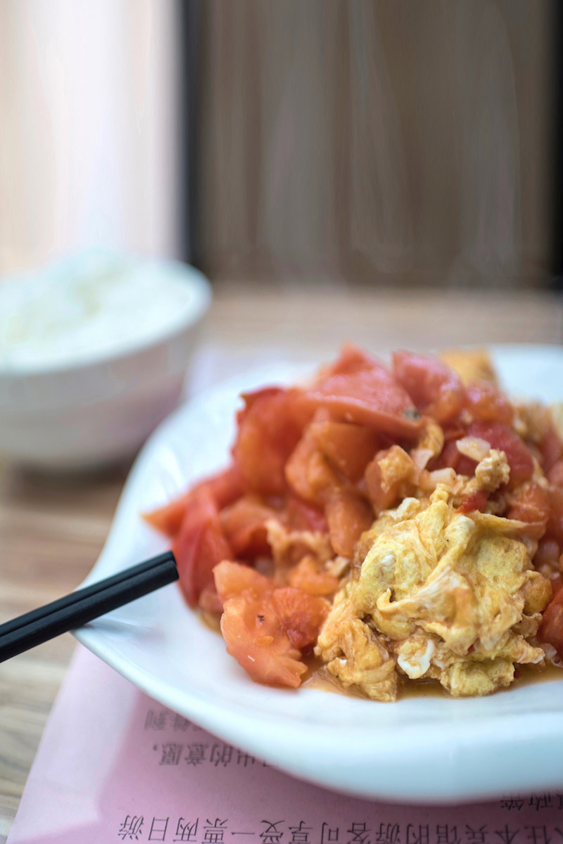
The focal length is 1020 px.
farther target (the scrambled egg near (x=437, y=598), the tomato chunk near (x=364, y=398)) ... the tomato chunk
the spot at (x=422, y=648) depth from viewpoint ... 31.4 cm
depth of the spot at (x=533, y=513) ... 33.8 cm
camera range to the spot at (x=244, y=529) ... 38.2 cm
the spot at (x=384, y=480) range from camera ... 34.5 cm
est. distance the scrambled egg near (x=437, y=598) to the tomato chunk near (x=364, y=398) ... 8.5 cm
